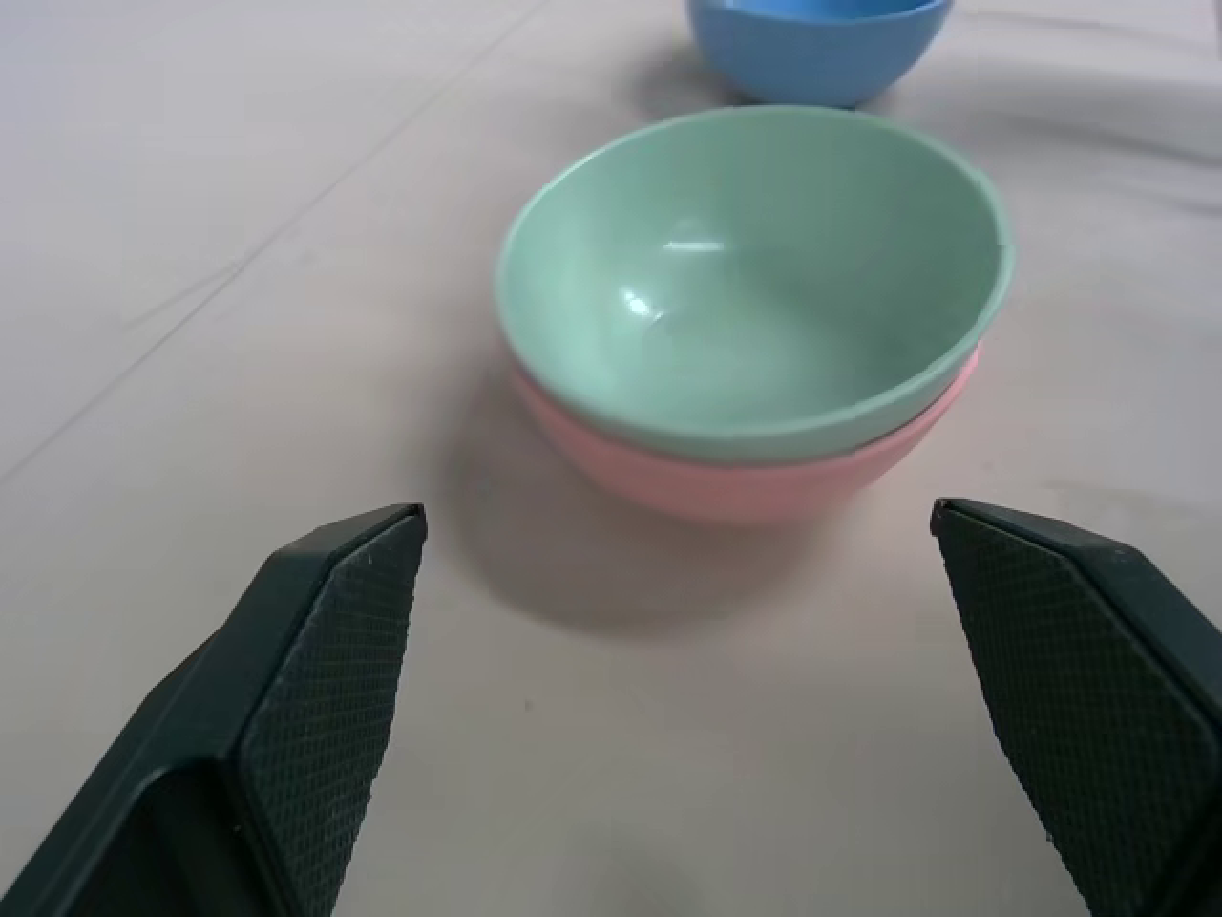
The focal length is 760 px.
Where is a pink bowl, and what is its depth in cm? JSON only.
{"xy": [739, 495], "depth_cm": 18.4}
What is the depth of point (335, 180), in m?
0.36
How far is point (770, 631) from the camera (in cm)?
19.6
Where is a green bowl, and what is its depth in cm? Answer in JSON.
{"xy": [749, 285], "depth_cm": 26.7}
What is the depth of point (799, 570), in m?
0.21
